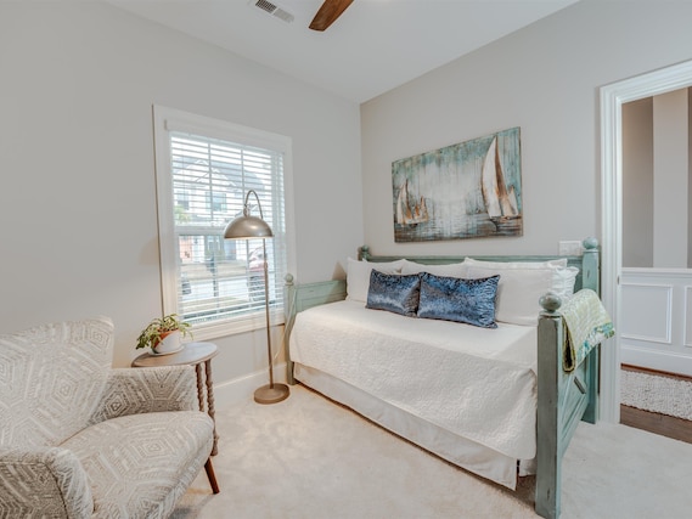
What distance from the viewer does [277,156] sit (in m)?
2.74

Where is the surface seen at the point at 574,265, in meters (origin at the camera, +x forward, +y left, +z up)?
(1.96, -1.50, -0.04)

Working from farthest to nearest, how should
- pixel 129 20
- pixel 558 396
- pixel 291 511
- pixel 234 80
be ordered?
1. pixel 234 80
2. pixel 129 20
3. pixel 291 511
4. pixel 558 396

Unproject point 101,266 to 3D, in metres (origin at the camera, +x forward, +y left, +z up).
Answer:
(1.95, 1.45, -0.04)

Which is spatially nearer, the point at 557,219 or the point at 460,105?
the point at 557,219

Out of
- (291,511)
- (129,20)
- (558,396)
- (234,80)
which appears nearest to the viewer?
(558,396)

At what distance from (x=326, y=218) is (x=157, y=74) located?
162 centimetres

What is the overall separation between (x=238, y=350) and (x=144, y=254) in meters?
0.98

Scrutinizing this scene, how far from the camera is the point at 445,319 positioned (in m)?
2.03

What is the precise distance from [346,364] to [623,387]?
2.19m

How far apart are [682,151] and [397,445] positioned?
3.34 metres

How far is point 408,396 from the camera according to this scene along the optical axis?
5.68 ft

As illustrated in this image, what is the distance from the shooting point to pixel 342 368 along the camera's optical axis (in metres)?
2.14

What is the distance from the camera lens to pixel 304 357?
248 centimetres

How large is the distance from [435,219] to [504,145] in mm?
774

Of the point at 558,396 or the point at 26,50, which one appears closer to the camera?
the point at 558,396

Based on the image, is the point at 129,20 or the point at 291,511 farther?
the point at 129,20

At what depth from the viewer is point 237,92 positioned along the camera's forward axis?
8.15 feet

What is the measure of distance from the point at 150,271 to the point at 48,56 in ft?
4.18

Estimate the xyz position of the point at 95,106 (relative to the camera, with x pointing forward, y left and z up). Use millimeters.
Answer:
(1925, 1468, 903)

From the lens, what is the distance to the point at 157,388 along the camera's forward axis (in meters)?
1.46

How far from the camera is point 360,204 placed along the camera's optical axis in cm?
335

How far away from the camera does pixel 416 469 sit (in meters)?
1.61
